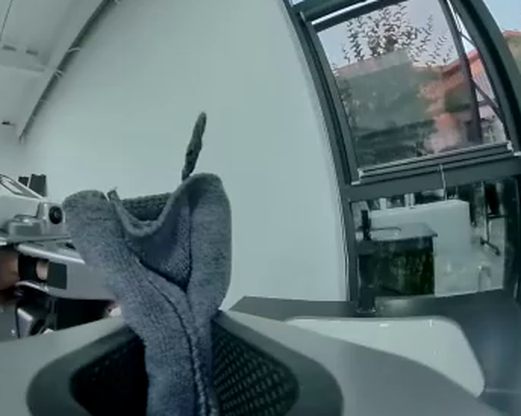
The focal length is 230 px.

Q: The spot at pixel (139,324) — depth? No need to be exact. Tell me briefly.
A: Looks like 73 mm.
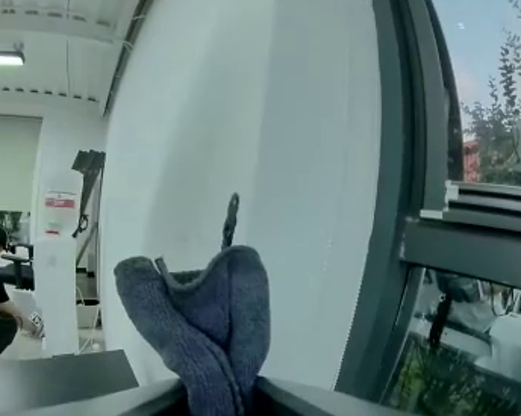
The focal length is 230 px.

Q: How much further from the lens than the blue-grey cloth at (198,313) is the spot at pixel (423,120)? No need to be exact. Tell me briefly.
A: About 251 mm.
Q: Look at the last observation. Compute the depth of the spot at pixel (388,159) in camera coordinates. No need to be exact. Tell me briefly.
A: Approximately 328 mm.
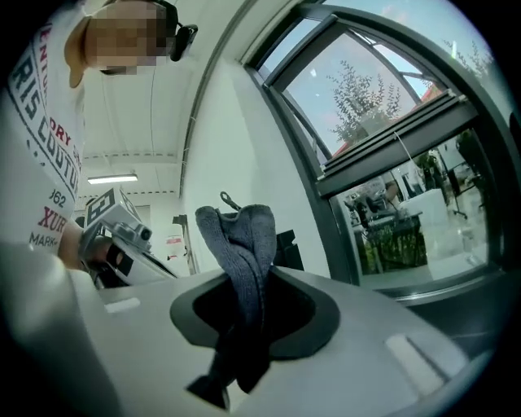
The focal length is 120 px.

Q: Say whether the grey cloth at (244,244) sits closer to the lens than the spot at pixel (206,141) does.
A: yes
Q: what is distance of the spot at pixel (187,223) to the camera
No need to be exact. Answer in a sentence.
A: It's about 2733 mm away.
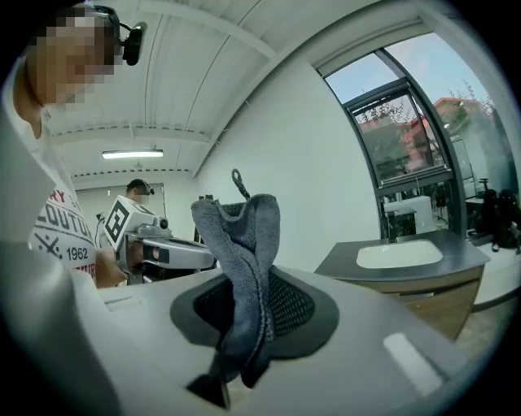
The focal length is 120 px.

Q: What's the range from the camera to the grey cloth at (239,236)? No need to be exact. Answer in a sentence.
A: It's about 87 mm away.
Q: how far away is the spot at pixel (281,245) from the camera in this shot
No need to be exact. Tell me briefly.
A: Around 1359 mm.
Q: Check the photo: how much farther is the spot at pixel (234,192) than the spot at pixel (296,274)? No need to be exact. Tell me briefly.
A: Roughly 1989 mm.
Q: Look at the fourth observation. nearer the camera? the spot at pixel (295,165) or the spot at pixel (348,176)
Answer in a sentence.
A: The spot at pixel (348,176) is the nearer one.
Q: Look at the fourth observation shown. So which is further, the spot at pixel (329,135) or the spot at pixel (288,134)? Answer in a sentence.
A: I'd go with the spot at pixel (288,134).
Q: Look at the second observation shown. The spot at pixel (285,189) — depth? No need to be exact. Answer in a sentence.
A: I'd say 203 mm.
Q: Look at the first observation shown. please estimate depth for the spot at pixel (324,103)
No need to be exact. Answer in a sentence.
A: That's 927 mm.
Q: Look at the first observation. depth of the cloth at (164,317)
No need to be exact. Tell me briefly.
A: Somewhere near 77 mm.
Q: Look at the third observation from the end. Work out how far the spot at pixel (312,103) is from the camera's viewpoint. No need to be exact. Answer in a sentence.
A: Its depth is about 229 mm.
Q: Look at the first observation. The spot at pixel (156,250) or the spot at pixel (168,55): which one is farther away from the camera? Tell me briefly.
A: the spot at pixel (168,55)
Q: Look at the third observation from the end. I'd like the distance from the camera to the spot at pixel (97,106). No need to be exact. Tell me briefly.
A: Somewhere near 3297 mm.
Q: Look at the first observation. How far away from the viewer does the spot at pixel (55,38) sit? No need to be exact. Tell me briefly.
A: Looks like 1245 mm.
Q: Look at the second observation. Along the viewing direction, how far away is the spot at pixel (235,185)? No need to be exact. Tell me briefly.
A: Close to 203 mm.
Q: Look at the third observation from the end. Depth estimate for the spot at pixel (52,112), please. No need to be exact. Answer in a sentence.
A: Its depth is about 2834 mm.
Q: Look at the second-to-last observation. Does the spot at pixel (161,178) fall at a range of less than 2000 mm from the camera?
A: no
